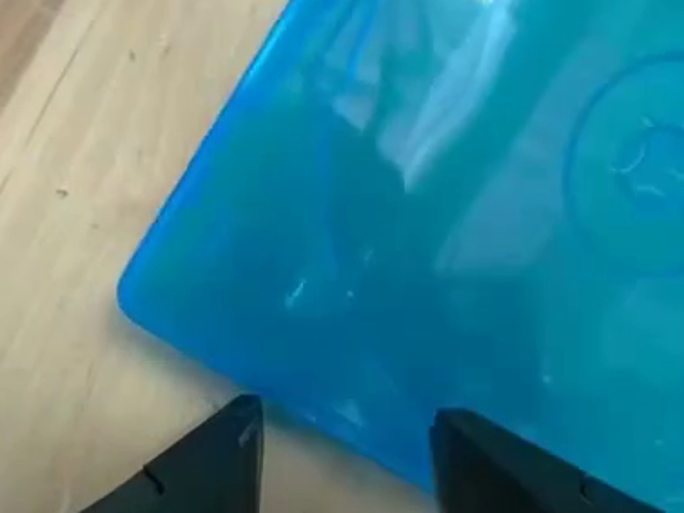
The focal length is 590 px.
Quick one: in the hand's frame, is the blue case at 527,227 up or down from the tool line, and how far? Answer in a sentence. Shift 0.035 meters up to line up.
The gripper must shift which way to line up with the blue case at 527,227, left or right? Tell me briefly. Should be right.
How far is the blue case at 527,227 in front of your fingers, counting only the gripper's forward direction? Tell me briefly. Approximately 0.013 meters.
